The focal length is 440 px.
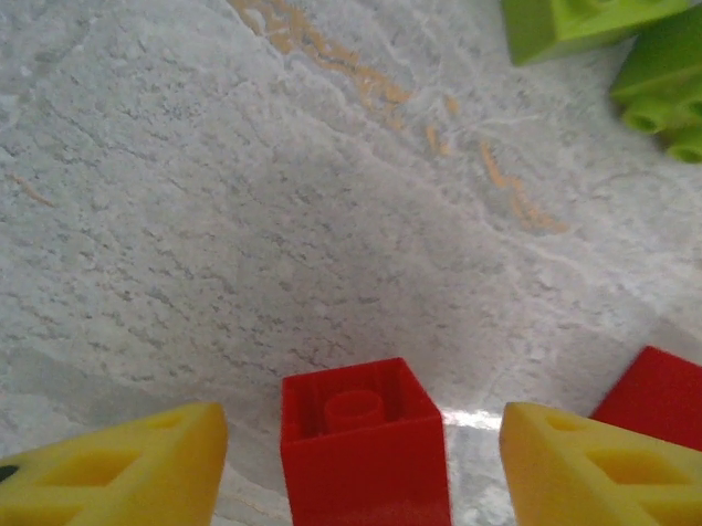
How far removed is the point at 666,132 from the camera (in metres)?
0.111

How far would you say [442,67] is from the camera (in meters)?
0.105

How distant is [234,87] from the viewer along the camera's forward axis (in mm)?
99

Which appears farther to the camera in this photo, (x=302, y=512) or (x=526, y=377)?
(x=526, y=377)

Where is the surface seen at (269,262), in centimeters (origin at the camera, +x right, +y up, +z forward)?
(-2.0, 0.0, 10.6)

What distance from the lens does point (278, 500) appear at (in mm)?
115

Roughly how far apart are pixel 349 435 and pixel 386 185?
5.9 cm

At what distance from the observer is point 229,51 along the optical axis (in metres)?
0.098

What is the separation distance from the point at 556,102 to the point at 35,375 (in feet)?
0.472

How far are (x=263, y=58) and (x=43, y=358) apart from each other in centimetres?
8.7

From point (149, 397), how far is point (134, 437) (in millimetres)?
35

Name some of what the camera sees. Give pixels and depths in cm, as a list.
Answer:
- small red square plastic brick [364,467]: 8.0 cm

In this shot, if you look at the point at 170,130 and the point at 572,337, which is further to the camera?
the point at 572,337

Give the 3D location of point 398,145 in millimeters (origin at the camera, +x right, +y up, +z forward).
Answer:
(12, 29, 106)

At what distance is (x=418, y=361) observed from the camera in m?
0.115

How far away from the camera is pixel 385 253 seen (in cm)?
10.9

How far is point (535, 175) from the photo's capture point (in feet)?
0.367

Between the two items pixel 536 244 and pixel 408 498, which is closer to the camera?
pixel 408 498
